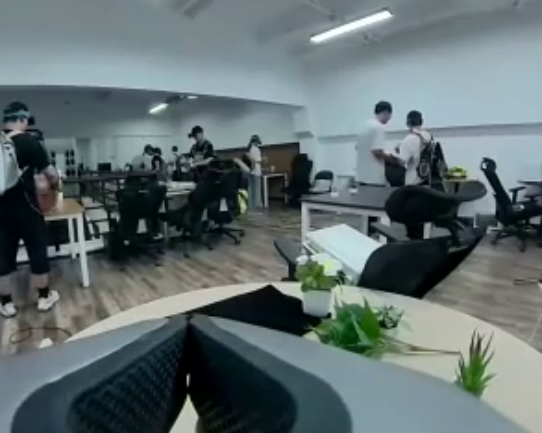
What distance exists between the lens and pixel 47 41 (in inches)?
80.17

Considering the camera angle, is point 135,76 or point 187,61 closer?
point 135,76

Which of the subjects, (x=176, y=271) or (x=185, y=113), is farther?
(x=185, y=113)

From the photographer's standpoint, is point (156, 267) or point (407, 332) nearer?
point (407, 332)

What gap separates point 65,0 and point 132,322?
362.6cm

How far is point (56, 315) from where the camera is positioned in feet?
5.604

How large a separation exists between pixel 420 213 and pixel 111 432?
92.6 cm

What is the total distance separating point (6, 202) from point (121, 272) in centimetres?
144.1

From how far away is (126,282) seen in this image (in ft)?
7.944

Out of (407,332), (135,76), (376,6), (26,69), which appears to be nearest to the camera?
(407,332)

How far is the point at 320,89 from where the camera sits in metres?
5.191

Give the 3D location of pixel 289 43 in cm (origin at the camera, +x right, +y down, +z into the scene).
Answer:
(48.8, -319.2, 476.1)

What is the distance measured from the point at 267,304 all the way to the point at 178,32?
393.9cm

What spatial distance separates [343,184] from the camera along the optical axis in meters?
5.358

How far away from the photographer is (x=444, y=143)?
4.183 m

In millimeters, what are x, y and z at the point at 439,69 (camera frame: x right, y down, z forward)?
(2685, -2107, 3857)

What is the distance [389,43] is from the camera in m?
4.186

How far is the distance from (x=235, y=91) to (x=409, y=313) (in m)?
4.242

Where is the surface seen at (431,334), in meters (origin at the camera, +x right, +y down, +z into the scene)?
(0.364, 0.260, 0.603)

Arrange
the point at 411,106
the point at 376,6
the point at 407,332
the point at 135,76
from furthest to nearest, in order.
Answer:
the point at 411,106 → the point at 376,6 → the point at 135,76 → the point at 407,332

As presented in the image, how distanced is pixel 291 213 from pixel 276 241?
4.175 m

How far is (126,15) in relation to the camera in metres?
2.639

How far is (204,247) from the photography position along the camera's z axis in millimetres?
3553
